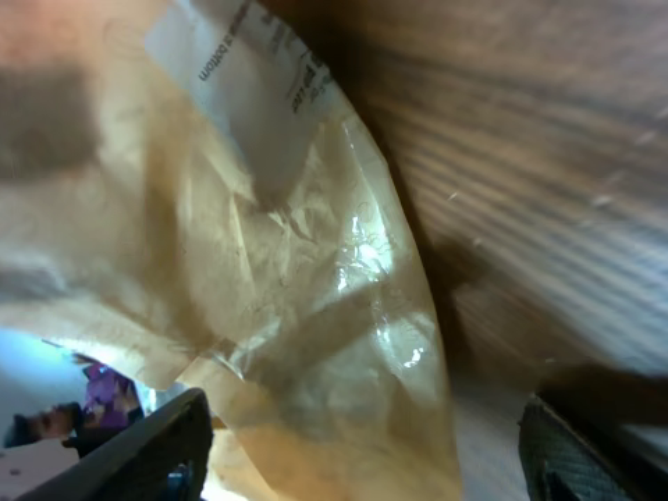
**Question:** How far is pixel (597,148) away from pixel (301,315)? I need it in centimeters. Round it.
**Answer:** My estimate is 8 centimetres.

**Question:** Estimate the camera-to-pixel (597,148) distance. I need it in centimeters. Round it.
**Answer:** Somewhere near 6 centimetres.

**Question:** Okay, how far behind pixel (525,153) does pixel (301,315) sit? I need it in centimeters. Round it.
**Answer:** By about 4 centimetres.

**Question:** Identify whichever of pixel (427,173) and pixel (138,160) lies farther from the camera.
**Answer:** Probably pixel (138,160).

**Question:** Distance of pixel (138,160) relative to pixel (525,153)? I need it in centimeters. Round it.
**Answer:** 10 centimetres

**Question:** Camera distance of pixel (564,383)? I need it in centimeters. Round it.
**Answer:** The camera is 9 centimetres from pixel (564,383).

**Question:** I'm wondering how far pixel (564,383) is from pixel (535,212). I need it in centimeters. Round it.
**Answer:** Somewhere around 4 centimetres.

